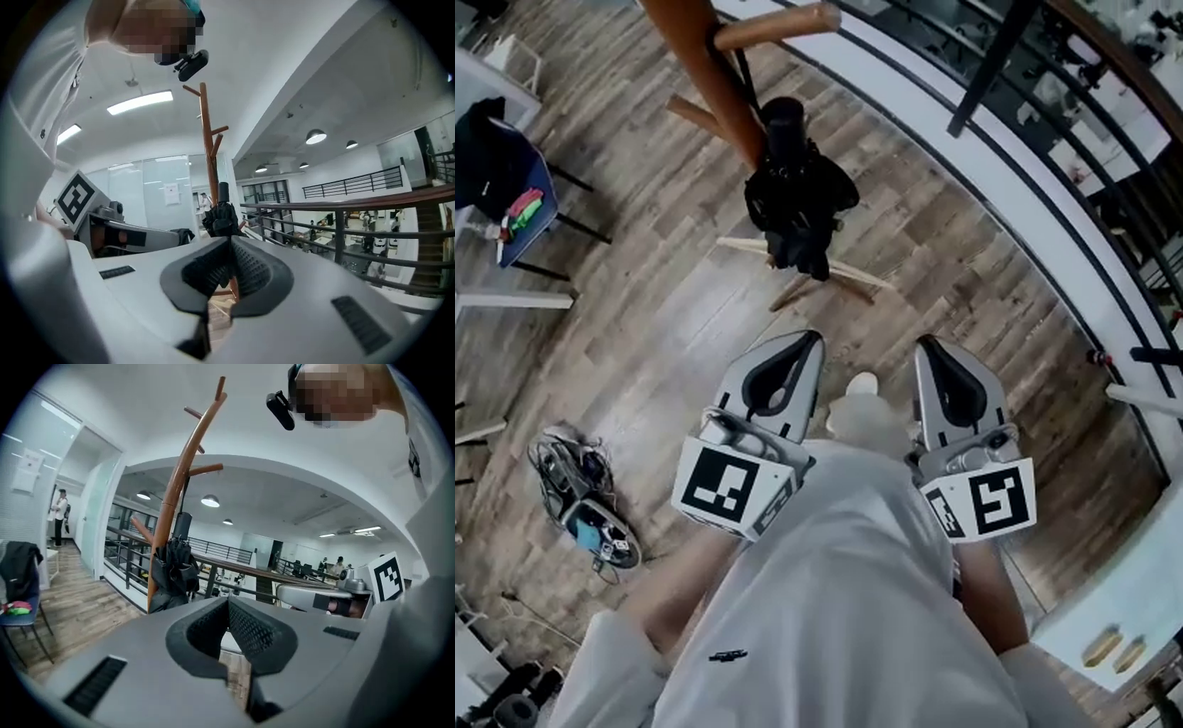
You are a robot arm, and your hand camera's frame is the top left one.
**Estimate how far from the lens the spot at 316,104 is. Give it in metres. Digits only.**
2.35

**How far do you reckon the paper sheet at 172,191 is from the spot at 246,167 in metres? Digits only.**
4.33

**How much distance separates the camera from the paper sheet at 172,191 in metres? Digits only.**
2.56

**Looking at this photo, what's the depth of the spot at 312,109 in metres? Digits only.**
2.59

